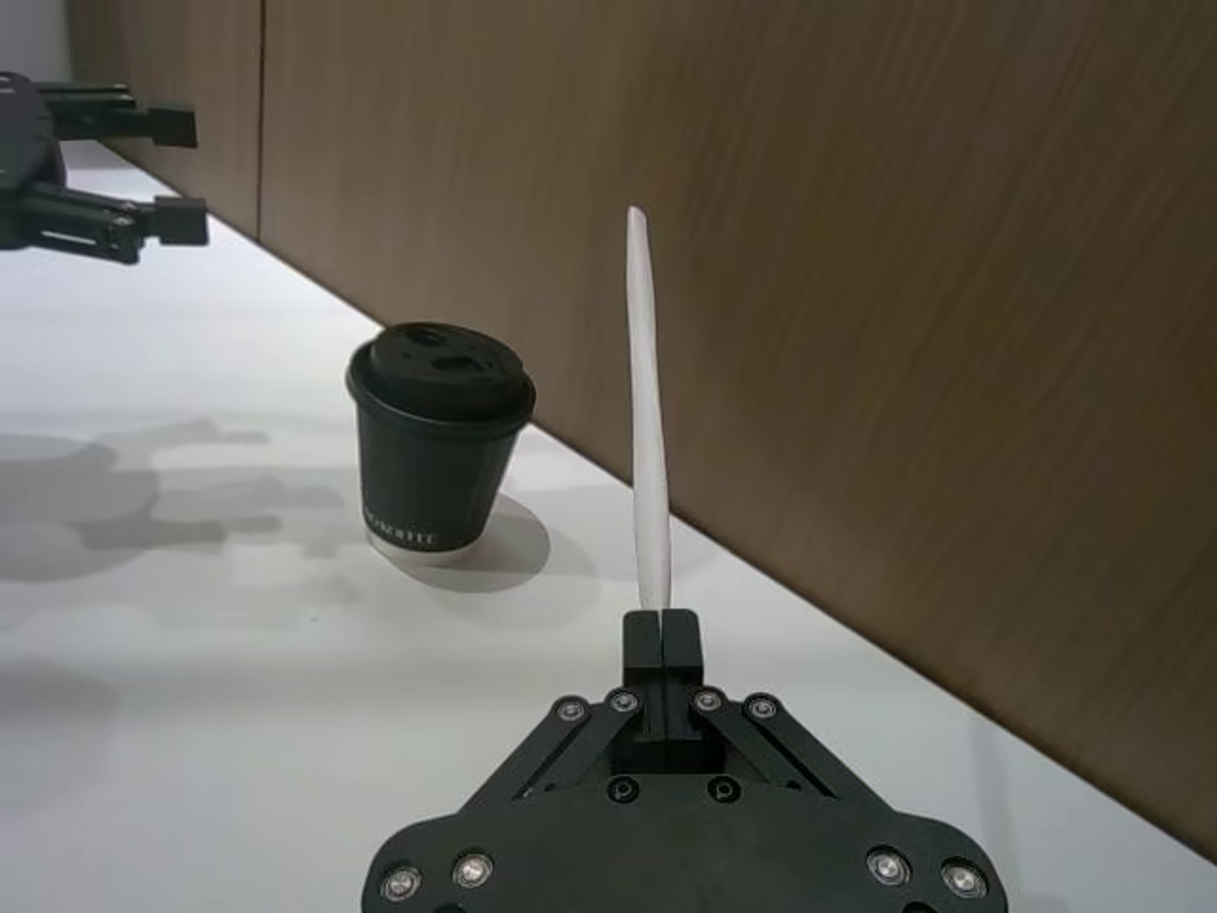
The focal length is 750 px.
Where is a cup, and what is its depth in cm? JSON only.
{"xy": [445, 398], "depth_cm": 33.1}
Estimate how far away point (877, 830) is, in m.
0.10
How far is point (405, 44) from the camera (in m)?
0.51
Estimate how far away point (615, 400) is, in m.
0.49
